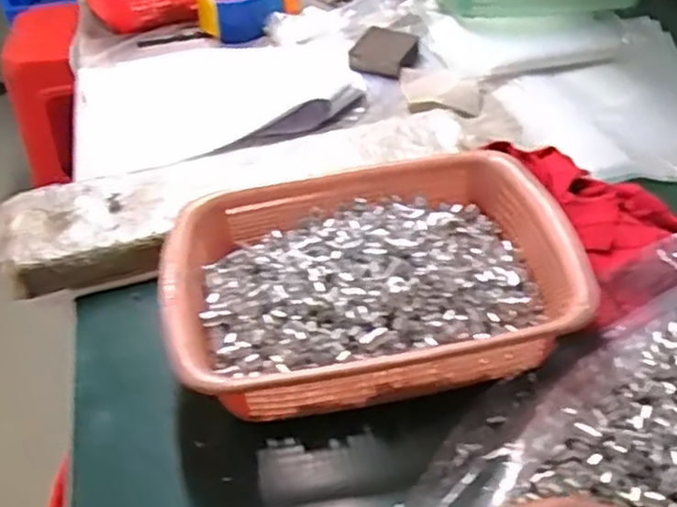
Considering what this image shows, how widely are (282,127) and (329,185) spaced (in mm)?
203

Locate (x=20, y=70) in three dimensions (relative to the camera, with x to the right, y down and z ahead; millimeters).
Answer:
(-635, -368, 1523)

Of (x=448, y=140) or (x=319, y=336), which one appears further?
(x=448, y=140)

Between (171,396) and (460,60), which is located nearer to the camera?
(171,396)

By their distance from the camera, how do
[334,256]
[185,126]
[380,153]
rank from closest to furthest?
1. [334,256]
2. [380,153]
3. [185,126]

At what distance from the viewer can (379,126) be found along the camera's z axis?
0.732 metres

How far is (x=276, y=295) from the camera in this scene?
541mm

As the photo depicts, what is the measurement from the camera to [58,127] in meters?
1.598

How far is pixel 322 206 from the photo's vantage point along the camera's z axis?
620 millimetres

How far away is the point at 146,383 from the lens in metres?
0.537

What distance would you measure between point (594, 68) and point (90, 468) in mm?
720

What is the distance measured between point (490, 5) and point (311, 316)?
1.862 ft

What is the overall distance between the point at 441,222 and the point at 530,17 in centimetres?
44.3

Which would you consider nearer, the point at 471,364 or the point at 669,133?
the point at 471,364

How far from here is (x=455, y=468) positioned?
0.472m

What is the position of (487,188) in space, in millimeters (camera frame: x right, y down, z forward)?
(127, -55, 605)

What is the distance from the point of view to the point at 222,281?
574 mm

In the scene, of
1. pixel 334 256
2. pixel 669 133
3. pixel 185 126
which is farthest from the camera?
pixel 185 126

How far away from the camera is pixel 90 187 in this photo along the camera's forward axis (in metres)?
0.664

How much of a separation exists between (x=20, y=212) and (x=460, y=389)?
40.3 cm

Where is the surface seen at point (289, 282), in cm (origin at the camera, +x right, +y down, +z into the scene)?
(-3.6, 2.3, 54.8)

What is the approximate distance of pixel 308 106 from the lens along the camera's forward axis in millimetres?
784

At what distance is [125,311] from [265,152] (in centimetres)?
20.1
